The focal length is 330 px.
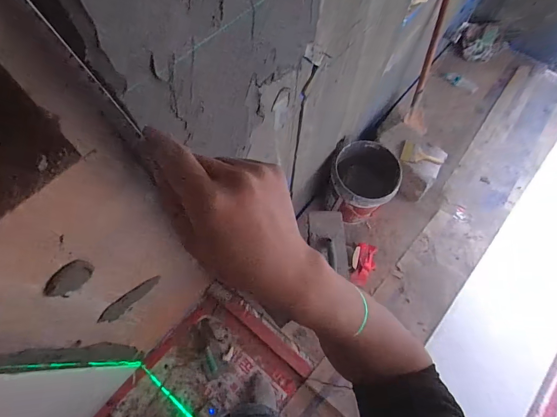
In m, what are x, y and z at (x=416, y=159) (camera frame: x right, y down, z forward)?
(0.699, -0.246, 1.680)

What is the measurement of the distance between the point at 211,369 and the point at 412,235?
1.194 m

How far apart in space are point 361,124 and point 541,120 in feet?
3.785

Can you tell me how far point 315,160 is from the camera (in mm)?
1457

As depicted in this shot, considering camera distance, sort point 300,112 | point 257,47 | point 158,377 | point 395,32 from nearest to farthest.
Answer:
1. point 257,47
2. point 300,112
3. point 395,32
4. point 158,377

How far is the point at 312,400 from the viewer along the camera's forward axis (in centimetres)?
144.6

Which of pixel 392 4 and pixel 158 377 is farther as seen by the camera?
pixel 158 377

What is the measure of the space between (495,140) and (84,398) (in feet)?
8.368

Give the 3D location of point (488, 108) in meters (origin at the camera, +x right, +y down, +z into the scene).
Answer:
(1.355, -0.642, 2.139)

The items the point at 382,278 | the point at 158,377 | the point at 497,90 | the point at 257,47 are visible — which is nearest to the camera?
the point at 257,47

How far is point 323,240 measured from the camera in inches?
51.33

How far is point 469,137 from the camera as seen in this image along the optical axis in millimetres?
1934

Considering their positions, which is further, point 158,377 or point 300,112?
point 158,377

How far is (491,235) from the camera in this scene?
1730mm

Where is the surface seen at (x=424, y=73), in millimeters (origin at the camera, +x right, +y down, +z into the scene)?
(706, -653, 1610)

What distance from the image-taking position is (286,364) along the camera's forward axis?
1.517 meters

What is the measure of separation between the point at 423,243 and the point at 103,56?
66.35 inches

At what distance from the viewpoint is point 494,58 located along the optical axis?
7.425ft

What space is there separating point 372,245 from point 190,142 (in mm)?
1316

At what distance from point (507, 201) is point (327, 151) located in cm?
113.4

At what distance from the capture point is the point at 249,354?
1546mm

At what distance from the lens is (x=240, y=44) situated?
0.531m

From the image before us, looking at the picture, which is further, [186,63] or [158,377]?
[158,377]
